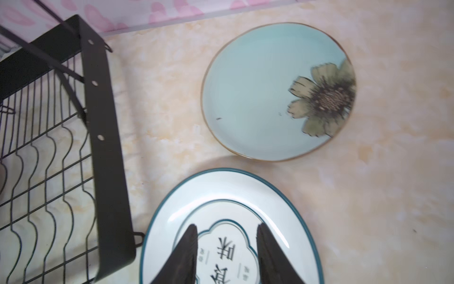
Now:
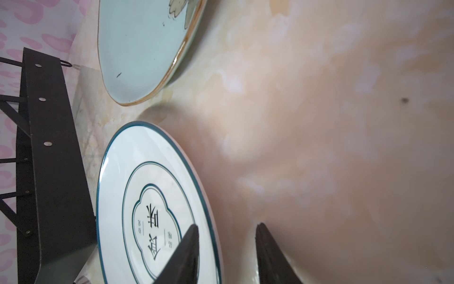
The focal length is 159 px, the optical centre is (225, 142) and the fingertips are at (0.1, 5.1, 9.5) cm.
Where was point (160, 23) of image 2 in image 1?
[276, 111]
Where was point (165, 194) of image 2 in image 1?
[249, 233]
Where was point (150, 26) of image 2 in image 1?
[263, 105]
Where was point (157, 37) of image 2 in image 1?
[270, 117]
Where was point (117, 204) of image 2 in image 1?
[174, 226]
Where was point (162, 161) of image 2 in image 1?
[255, 208]
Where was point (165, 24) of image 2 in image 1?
[282, 116]
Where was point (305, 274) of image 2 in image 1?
out of view
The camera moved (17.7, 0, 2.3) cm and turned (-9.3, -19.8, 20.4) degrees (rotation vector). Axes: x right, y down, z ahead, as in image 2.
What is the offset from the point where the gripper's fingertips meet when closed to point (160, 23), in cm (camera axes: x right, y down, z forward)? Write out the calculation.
Match in image 1: (276, 111)
Lens distortion: small
Corrected for the turn = (276, 111) rotated by (9.3, 19.8, -20.4) degrees = (327, 43)
Parallax in x = 327 - 160 = 167 px
Pixels from centre = 327 - 225 = 102 px
Depth = (focal length · move right - pixels from centre · move ahead) / parallax = (159 · 17.7 - 102 · 2.3) / 167 = (2814.3 - 234.6) / 167 = 2579.7 / 167 = 15.4 cm
Right of the camera ≈ -6.3 cm
Down from the camera ≈ -10.9 cm
From the fingertips = (right, down, depth) - fingertips = (-6.3, -10.9, 15.4) - (0.1, 5.1, 9.5) = (-6.4, -16.0, 5.9) cm
Is that point where the fingertips would close? no
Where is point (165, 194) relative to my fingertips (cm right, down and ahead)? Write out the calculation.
Match in image 1: (249, 233)
Lens distortion: small
Corrected for the turn = (249, 233) rotated by (9.3, 19.8, -20.4) degrees = (335, 188)
Parallax in x = 335 - 165 = 170 px
Pixels from centre = 335 - 225 = 110 px
Depth = (focal length · move right - pixels from centre · move ahead) / parallax = (159 · 17.7 - 110 · 2.3) / 170 = (2814.3 - 253) / 170 = 2561.3 / 170 = 15.1 cm
Right of the camera ≈ -5.7 cm
Down from the camera ≈ 4.6 cm
From the fingertips = (right, down, depth) - fingertips = (-5.7, 4.6, 15.1) - (0.1, 5.1, 9.5) = (-5.8, -0.5, 5.6) cm
Is that point where the fingertips would close? no
